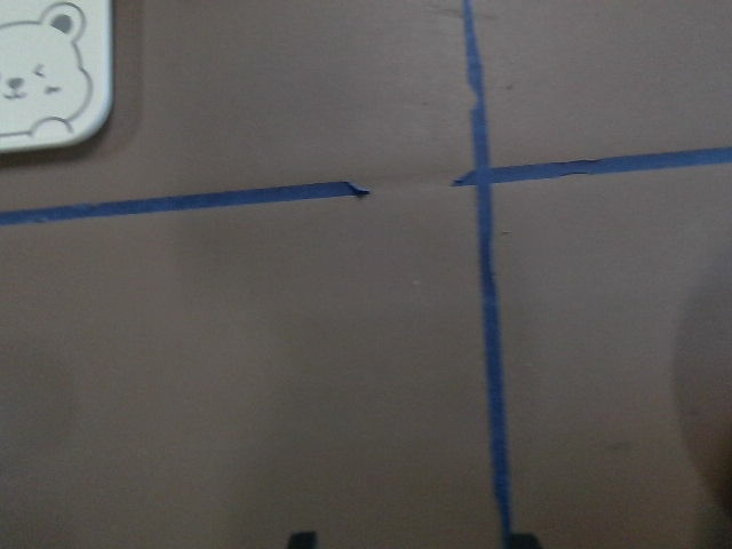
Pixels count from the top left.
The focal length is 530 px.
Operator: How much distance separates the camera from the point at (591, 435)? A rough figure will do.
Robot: 32 cm
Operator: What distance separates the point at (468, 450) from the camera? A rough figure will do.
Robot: 32 cm
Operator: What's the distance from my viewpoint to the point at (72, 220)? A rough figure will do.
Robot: 36 cm
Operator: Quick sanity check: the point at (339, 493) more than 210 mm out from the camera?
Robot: Yep
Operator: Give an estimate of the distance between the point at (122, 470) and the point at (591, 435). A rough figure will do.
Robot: 29 cm
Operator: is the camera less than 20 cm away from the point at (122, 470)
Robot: Nope
